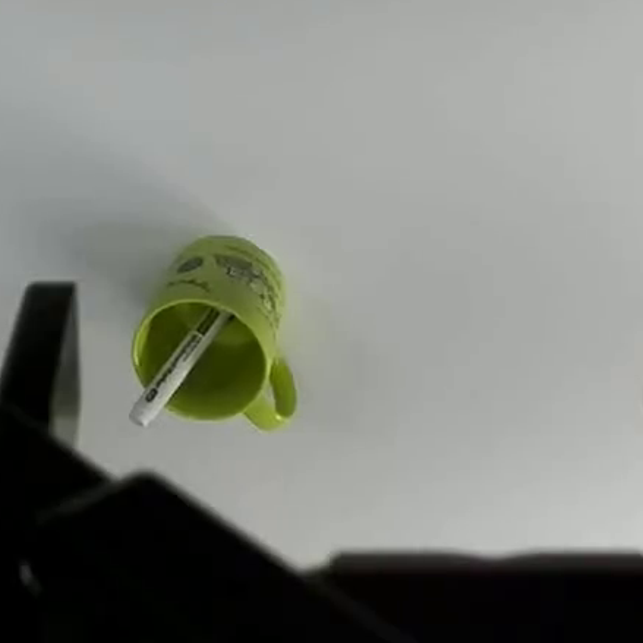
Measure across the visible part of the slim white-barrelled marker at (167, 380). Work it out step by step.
True size ≈ 9.0 cm
Opposite edges: (136, 422), (222, 309)
Size in pixels = √((222 - 136)² + (422 - 309)²) = 142 px
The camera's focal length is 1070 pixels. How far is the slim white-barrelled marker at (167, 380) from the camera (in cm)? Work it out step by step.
Distance from the camera = focal length · true size / size in pixels = 1070 · 9.0 / 142 = 67.8 cm
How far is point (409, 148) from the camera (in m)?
0.671
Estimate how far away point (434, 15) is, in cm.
63.7
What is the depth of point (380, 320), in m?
0.720
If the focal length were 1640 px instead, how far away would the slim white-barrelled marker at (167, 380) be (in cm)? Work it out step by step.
Distance from the camera = focal length · true size / size in pixels = 1640 · 9.0 / 142 = 103.9 cm
